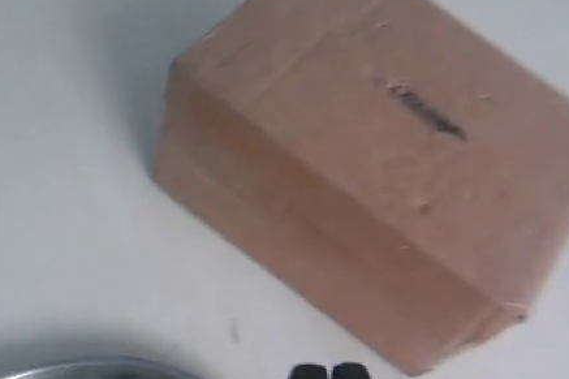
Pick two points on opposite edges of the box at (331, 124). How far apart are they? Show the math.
Actual size ≈ 18.6 cm
Edge pixels: (205, 35), (546, 277)
Apparent size = √((546 − 205)² + (277 − 35)²) = 418 px
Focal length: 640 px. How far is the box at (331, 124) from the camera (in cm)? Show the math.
Depth = focal length × actual size ÷ apparent size = 640 × 18.6 ÷ 418 = 28.5 cm
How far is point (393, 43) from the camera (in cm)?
32.1
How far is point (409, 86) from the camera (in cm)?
31.2
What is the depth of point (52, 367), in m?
0.299
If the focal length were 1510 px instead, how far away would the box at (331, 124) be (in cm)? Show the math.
Depth = focal length × actual size ÷ apparent size = 1510 × 18.6 ÷ 418 = 67.2 cm
